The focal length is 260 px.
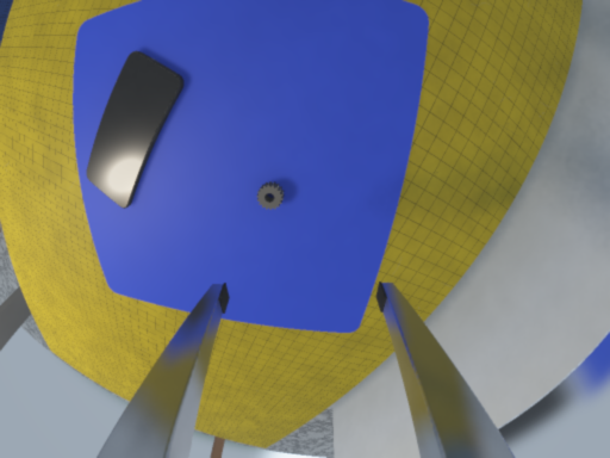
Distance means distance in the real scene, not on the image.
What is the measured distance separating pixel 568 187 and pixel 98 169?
30.31 inches

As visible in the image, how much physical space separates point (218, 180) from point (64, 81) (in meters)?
0.252

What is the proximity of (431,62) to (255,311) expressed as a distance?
1.084 feet

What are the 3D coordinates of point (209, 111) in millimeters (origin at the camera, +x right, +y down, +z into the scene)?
(-85, -104, 200)

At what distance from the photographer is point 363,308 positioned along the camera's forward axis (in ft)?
0.967

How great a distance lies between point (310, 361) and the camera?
0.351 meters

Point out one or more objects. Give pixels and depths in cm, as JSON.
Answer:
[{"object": "phone", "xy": [131, 125], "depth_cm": 19.5}, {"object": "gear", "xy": [267, 199], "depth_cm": 22.8}]

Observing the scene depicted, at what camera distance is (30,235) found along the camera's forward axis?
0.275 m

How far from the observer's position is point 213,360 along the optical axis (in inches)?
14.36

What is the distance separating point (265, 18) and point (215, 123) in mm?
104

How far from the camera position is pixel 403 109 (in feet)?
0.636

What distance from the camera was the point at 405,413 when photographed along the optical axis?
0.520 m

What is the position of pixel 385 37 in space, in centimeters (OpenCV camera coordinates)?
(6.8, -16.1, 16.6)

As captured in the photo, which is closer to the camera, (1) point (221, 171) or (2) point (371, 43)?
(2) point (371, 43)

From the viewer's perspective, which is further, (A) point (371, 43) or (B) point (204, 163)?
(B) point (204, 163)

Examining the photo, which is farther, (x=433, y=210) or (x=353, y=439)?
(x=353, y=439)

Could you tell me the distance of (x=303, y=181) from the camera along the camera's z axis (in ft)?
0.747

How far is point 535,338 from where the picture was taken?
0.301 m
